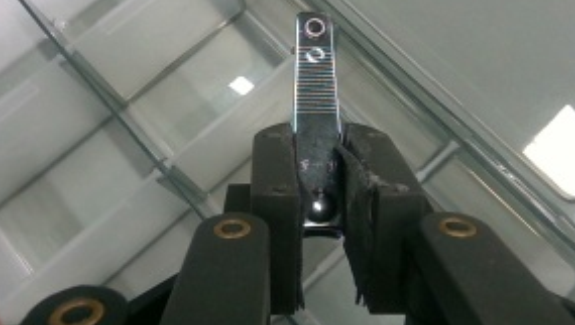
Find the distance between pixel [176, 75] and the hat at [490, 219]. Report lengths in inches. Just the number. Not in the image
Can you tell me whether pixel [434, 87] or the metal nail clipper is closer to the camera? metal nail clipper
